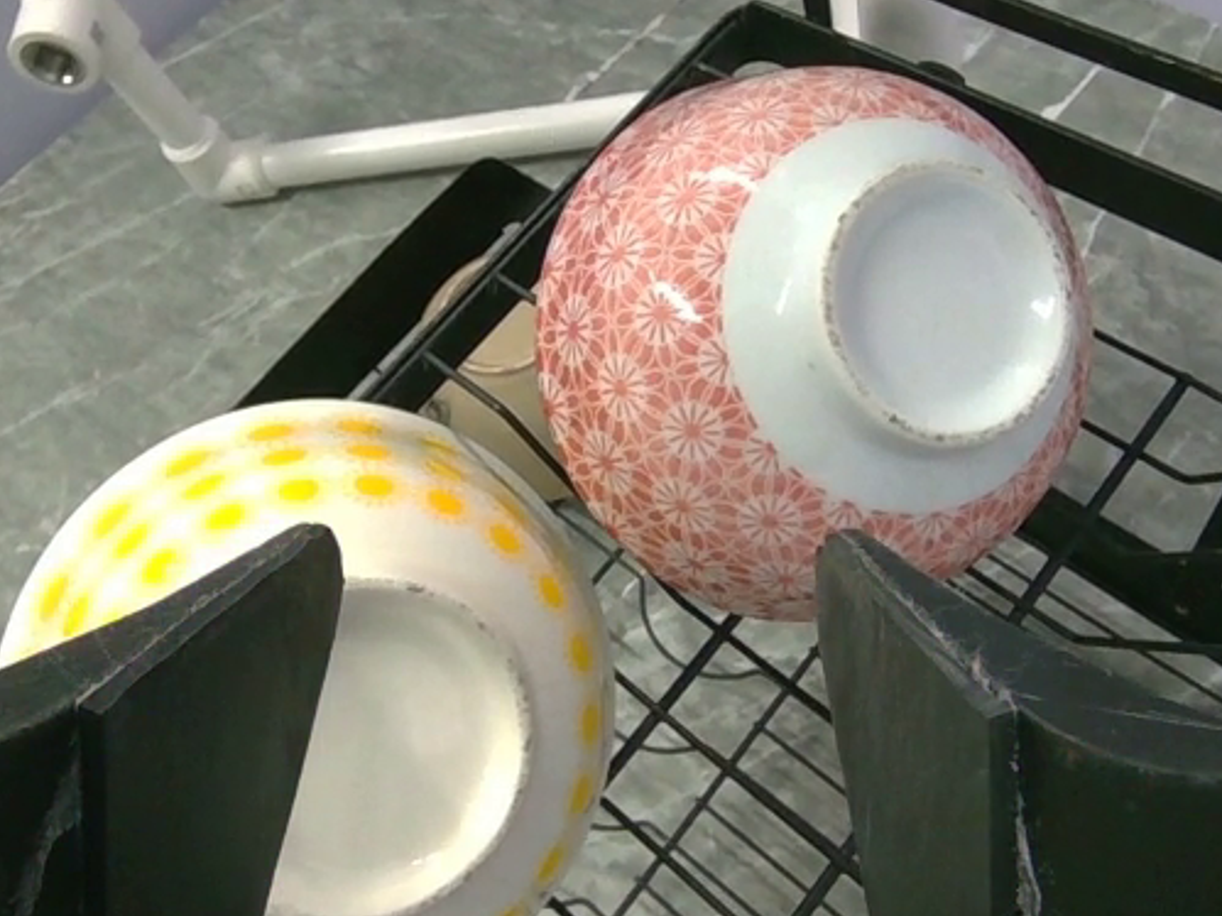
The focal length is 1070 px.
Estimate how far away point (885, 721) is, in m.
0.111
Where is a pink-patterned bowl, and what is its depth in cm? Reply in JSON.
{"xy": [816, 292], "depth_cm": 16.9}
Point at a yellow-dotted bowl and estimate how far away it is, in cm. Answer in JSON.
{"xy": [464, 709], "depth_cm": 17.0}
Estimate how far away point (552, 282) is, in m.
0.208
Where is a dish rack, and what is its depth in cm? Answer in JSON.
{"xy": [701, 912], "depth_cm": 39.4}
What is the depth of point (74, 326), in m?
0.606
